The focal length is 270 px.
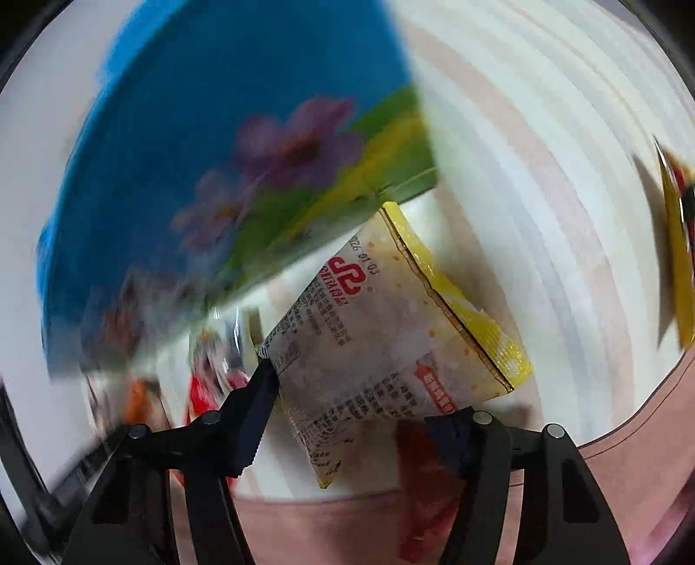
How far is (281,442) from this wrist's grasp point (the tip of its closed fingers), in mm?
61

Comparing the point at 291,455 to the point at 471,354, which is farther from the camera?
the point at 291,455

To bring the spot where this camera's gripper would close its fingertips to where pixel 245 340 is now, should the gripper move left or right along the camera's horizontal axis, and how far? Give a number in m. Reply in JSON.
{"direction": "left", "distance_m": 0.052}

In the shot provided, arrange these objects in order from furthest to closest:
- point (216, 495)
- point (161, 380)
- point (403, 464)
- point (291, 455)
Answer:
1. point (161, 380)
2. point (291, 455)
3. point (403, 464)
4. point (216, 495)

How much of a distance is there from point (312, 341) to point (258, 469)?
0.390ft

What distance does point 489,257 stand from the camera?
0.297 ft

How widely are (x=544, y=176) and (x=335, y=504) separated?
19.9 centimetres

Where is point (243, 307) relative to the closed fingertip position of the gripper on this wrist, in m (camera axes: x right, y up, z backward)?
(-0.054, 0.029, -0.005)

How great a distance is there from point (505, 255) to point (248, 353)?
128 mm

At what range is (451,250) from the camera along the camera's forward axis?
0.312 ft

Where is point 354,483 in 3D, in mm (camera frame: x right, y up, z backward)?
(6, -103, -117)

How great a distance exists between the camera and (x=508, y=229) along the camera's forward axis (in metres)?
0.088

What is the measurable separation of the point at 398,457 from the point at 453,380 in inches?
2.73

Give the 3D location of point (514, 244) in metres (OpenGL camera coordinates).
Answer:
(0.066, 0.019, -0.087)

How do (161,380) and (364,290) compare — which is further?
(161,380)

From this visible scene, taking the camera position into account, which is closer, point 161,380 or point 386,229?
point 386,229

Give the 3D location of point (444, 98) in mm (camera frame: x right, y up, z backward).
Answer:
(46, 89, -93)

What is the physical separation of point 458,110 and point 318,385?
0.420 ft

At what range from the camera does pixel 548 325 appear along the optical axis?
81mm

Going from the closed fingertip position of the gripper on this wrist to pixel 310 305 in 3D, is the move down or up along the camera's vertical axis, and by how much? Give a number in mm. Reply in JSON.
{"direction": "up", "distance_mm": 32}

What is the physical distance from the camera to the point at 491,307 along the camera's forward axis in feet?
0.294

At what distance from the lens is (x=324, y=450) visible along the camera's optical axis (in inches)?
3.73

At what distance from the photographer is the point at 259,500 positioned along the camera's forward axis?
14.0 centimetres

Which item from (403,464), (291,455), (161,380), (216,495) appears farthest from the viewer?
(161,380)

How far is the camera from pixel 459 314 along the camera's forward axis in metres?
0.065

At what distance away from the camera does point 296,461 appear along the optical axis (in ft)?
0.423

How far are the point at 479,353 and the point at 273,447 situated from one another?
12.9 cm
